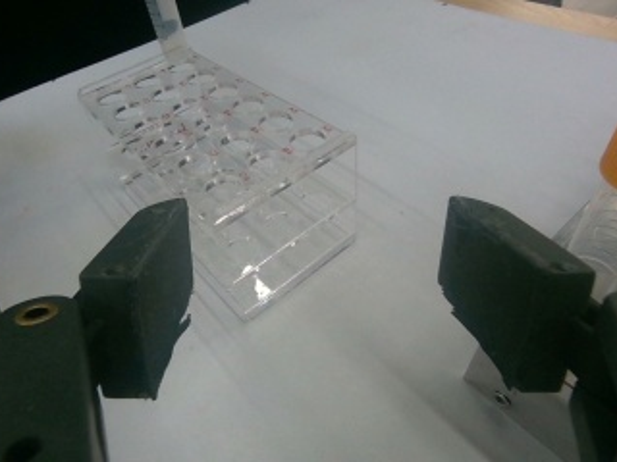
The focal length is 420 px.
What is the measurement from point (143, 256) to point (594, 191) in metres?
0.274

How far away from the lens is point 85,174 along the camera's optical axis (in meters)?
0.305

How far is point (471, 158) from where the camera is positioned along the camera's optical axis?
286 millimetres

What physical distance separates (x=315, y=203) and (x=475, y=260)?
17.9 cm

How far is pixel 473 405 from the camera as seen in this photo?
17.8 centimetres

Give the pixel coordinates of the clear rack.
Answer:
(236, 164)

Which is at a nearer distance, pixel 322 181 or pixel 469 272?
pixel 469 272

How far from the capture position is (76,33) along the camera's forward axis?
0.803 metres

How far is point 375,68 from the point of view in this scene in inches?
14.93

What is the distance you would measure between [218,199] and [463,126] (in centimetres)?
21.3

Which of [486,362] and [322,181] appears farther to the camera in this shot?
[322,181]

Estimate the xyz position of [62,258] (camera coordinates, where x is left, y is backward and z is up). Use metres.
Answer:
(0.152, -0.250, -0.017)

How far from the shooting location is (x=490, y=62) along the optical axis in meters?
0.370

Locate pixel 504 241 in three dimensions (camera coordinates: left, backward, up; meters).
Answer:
(-0.037, -0.081, -0.002)

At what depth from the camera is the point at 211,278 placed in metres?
0.233

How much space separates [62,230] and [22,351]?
0.797ft

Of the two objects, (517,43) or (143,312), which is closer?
(143,312)

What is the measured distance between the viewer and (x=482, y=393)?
0.180 m
